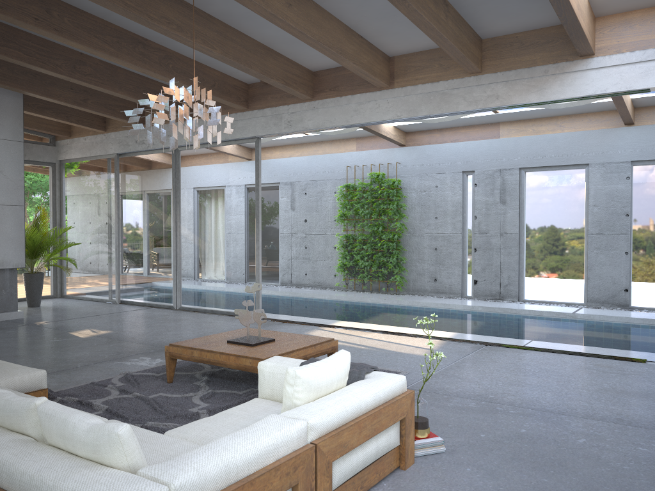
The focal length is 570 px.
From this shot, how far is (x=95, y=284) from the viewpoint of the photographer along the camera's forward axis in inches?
422

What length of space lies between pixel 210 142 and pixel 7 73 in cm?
523

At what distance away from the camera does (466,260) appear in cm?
1113

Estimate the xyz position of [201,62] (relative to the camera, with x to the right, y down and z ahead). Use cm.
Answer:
(-170, -246, 763)

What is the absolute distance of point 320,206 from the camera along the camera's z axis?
12.9 m

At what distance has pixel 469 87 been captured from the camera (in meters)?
6.58

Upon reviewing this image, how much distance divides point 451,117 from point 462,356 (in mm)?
5331

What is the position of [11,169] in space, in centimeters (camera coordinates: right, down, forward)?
(-472, -114, 848)

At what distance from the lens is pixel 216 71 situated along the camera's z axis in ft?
25.8

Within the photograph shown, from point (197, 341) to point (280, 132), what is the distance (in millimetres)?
4026

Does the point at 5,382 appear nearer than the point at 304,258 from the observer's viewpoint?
Yes

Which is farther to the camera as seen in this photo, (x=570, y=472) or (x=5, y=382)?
(x=5, y=382)

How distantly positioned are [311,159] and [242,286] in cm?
509

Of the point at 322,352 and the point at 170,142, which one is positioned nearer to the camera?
the point at 170,142

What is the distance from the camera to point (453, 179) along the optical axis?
11.2 m

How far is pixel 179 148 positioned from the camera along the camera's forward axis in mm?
9500

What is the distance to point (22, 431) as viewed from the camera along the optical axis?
2.26 metres

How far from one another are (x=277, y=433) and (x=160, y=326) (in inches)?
237

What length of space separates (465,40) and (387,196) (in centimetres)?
587

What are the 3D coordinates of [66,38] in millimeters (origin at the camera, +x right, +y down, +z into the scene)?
(-2774, -2197, 6021)

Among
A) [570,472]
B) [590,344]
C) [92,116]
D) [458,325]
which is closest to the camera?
[570,472]

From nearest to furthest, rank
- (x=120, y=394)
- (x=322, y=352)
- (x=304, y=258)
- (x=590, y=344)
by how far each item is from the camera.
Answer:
1. (x=120, y=394)
2. (x=322, y=352)
3. (x=590, y=344)
4. (x=304, y=258)

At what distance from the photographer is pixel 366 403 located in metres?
2.81
